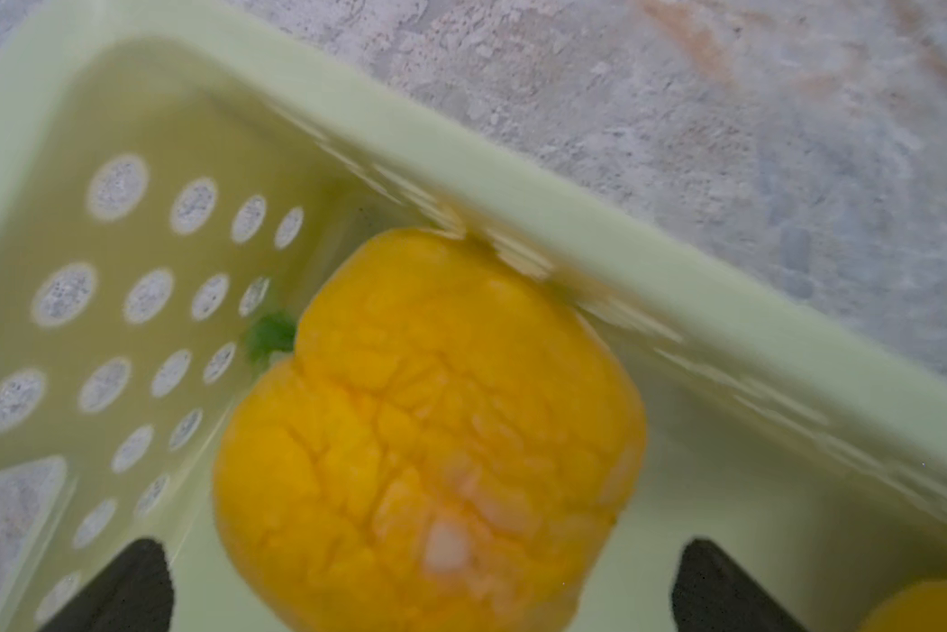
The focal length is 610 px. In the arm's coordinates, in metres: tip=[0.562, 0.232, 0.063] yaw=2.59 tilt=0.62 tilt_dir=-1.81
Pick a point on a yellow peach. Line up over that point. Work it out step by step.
Yellow peach: pixel (424, 438)
Going straight down, the gripper lands at: (431, 575)
Offset right in the image ≈ 0.002 m
Offset up in the image ≈ 0.023 m
Image right, in the arm's axes = (cos(yaw), sin(yaw)) = (cos(2.59), sin(2.59)) = (-0.852, 0.524)
Image up, in the arm's axes = (-sin(yaw), cos(yaw)) = (-0.524, -0.852)
Move = offset right × image right + offset up × image up = 0.002 × (-0.852, 0.524) + 0.023 × (-0.524, -0.852) = (-0.014, -0.019) m
Target = tip + move = (0.562, 0.232) + (-0.014, -0.019) = (0.548, 0.213) m
Distance to move = √((-0.014)² + (-0.019)²) = 0.024 m
Lined up already (within 0.02 m)? 0.024 ≥ 0.02, so no
